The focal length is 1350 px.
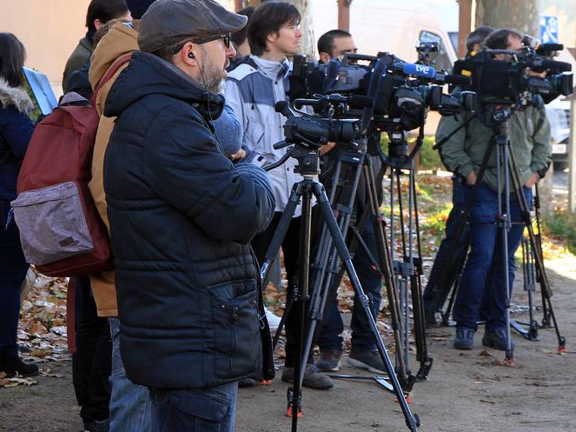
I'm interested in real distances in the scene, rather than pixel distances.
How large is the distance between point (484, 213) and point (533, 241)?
1.25ft

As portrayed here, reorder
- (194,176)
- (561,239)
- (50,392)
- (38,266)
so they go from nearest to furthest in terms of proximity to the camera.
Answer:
(194,176), (38,266), (50,392), (561,239)

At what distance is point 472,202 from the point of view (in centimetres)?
887

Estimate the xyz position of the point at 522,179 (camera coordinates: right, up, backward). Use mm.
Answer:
(1596, 248, -9110)

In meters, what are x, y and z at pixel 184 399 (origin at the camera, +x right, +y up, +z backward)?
(-0.29, -0.52, -3.85)

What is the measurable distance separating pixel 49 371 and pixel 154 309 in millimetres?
4388

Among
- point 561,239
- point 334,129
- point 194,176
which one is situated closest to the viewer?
point 194,176

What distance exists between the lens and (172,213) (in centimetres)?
380

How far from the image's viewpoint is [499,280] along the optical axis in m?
8.76

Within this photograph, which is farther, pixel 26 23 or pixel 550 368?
pixel 26 23

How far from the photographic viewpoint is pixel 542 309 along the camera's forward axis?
10.4 meters

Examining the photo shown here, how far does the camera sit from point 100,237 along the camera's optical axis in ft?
14.3

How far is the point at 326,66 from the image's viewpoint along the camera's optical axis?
6.97 meters

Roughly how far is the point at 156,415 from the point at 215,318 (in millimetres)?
402

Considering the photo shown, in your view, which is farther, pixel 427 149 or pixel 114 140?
pixel 427 149

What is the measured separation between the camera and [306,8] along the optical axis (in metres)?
15.1

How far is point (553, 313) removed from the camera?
9575 mm

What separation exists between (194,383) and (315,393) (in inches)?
154

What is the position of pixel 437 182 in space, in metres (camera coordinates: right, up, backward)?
(2.22, 0.49, -19.99)

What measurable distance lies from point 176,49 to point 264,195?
0.48 m

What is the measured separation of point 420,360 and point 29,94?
2.56 metres

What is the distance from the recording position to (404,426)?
713cm

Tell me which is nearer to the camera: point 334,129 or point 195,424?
point 195,424
